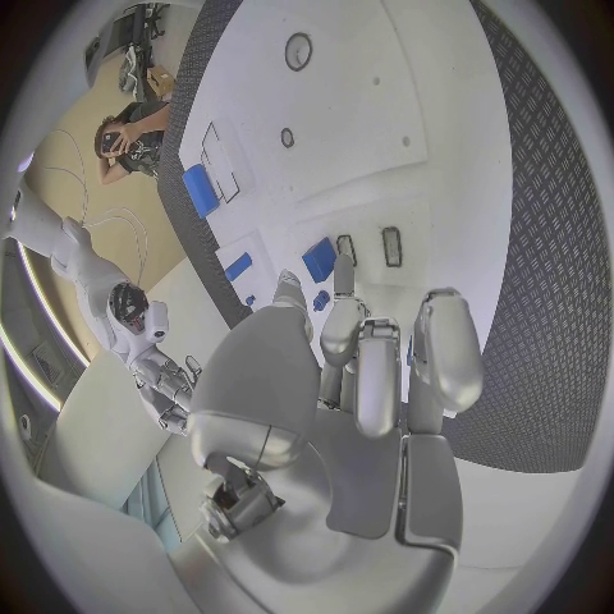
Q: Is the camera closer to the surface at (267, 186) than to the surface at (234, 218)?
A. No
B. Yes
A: B. Yes
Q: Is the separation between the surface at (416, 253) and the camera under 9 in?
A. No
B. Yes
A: B. Yes
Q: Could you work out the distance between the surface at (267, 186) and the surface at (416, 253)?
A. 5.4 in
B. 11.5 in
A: A. 5.4 in
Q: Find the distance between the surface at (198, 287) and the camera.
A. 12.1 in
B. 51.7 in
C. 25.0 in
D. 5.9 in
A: B. 51.7 in
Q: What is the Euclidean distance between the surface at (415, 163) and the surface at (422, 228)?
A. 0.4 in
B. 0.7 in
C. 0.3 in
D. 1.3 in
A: D. 1.3 in
